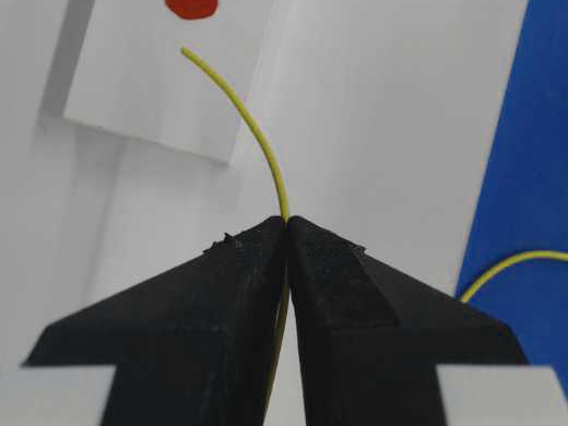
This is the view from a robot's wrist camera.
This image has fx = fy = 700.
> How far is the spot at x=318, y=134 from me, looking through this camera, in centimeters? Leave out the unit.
24.6
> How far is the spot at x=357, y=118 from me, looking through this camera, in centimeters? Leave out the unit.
24.7
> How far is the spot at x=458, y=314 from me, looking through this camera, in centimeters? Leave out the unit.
8.4
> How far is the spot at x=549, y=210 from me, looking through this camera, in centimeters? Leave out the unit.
26.2
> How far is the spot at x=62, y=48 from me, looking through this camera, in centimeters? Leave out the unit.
23.2
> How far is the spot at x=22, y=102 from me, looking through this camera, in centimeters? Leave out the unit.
23.1
